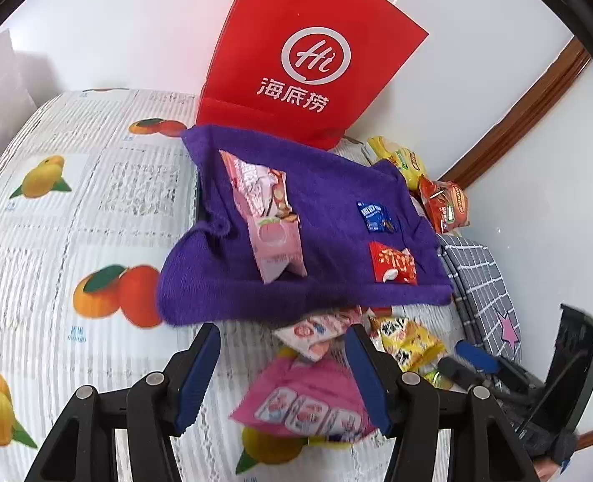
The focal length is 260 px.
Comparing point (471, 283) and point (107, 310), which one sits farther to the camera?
point (471, 283)

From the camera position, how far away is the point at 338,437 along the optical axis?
0.400ft

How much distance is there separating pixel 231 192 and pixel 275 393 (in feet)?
0.666

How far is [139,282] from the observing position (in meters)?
0.174

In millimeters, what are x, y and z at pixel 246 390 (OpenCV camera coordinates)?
(-37, 113, 169)

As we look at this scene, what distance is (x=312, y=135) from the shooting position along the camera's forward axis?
0.365m

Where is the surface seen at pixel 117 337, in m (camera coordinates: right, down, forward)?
(-0.131, 0.068, 0.144)

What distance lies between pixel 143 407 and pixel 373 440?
0.223 meters

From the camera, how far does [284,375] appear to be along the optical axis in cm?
16.2

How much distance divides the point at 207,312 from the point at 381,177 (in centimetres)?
33.8

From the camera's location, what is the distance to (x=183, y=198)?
240 millimetres

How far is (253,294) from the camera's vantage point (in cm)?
18.1

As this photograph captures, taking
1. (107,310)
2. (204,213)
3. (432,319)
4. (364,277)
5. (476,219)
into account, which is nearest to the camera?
(107,310)

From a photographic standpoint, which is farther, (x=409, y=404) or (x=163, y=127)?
(x=163, y=127)

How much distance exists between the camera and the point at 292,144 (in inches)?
12.59

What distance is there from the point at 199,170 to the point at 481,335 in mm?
456

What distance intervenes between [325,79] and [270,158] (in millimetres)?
129

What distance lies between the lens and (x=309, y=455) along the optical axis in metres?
0.151

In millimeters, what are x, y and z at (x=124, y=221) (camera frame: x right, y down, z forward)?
(-155, -21, 194)

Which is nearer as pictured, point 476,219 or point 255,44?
point 255,44

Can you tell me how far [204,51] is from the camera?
30.2 cm

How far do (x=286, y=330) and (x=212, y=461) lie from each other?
11.5 centimetres

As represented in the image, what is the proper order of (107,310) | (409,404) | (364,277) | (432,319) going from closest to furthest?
1. (409,404)
2. (107,310)
3. (364,277)
4. (432,319)
